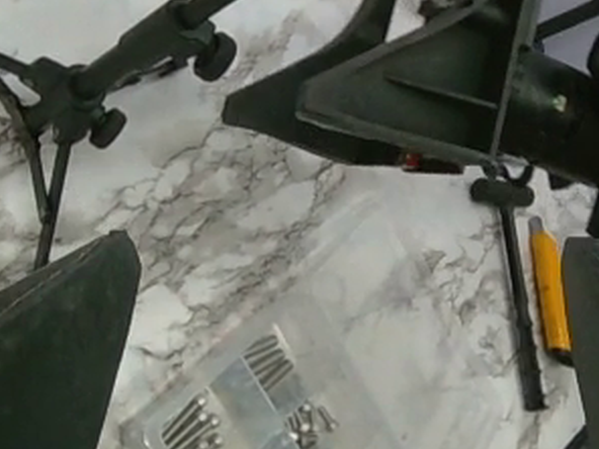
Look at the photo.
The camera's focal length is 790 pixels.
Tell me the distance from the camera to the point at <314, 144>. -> 0.401 metres
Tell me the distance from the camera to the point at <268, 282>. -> 0.524 metres
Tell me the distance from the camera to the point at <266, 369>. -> 0.500 metres
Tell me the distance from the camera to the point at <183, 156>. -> 0.502 metres
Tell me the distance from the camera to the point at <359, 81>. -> 0.305 metres
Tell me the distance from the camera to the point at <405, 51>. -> 0.310 metres
